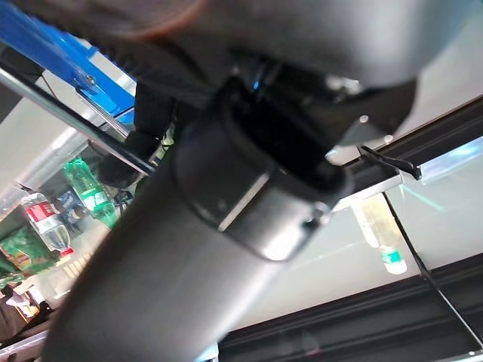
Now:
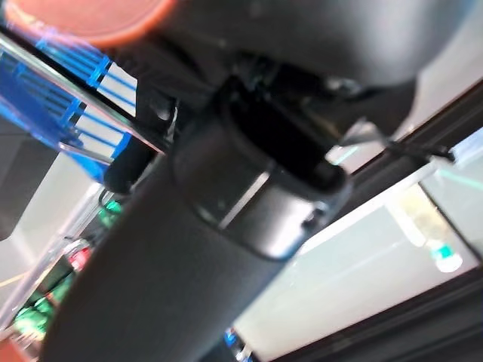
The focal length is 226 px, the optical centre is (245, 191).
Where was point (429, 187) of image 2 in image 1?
[391, 198]
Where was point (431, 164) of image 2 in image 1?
[397, 177]
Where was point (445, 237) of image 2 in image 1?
[397, 244]
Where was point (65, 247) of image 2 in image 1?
[21, 198]
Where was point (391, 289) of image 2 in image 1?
[340, 284]
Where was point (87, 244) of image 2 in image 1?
[46, 199]
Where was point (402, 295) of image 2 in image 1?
[349, 290]
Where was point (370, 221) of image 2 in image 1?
[334, 220]
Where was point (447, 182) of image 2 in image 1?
[407, 197]
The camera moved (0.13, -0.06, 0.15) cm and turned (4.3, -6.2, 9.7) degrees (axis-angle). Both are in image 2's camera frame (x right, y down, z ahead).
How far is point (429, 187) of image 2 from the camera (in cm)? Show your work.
Match in image 1: (391, 198)
Lens distortion: small
Without the rotation = (391, 198) rotated by (-4.3, 6.2, -9.7) degrees = (429, 187)
Parallax in x = 429 − 429 = 0 px, too small to triangulate
Depth ≈ 60.6 cm
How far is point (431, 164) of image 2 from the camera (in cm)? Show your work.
Match in image 1: (397, 177)
Lens distortion: small
Without the rotation = (397, 177) rotated by (-4.3, 6.2, -9.7) degrees = (431, 164)
Parallax in x = 431 − 431 = 0 px, too small to triangulate
Depth ≈ 37.2 cm
